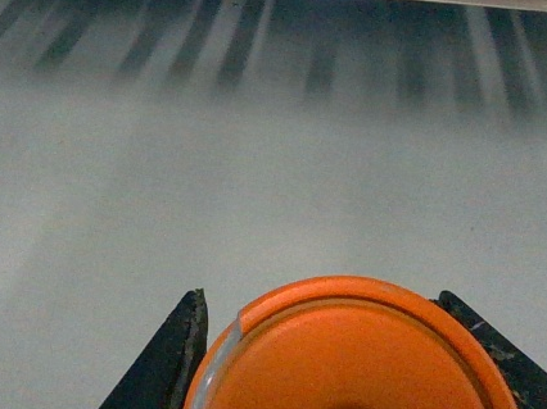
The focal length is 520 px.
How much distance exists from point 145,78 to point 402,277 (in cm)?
60.6

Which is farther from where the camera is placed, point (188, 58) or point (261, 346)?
point (188, 58)

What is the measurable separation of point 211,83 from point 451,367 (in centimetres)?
95.0

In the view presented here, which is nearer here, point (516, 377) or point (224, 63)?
point (516, 377)

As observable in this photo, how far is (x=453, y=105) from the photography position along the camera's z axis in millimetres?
956

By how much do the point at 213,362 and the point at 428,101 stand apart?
3.154ft

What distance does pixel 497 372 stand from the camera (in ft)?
0.24

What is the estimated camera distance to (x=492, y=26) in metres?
1.15

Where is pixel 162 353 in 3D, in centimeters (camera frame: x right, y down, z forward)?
(-1.6, 2.2, 7.4)

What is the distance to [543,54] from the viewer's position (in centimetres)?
107.6

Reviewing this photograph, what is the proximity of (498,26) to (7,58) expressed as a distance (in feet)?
3.47

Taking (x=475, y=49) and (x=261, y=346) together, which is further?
(x=475, y=49)

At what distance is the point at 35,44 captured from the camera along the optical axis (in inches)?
41.15

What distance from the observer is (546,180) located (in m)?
0.84

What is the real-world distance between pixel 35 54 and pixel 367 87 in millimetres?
678

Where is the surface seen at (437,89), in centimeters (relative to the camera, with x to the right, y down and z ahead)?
(31.0, -22.2, 98.8)

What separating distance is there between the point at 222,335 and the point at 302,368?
13mm

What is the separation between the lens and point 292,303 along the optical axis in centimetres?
7.4

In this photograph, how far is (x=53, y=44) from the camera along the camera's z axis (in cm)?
104.3

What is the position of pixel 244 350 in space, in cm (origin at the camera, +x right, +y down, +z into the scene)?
(-0.4, 2.0, 7.1)

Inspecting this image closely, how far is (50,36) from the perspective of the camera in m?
1.06
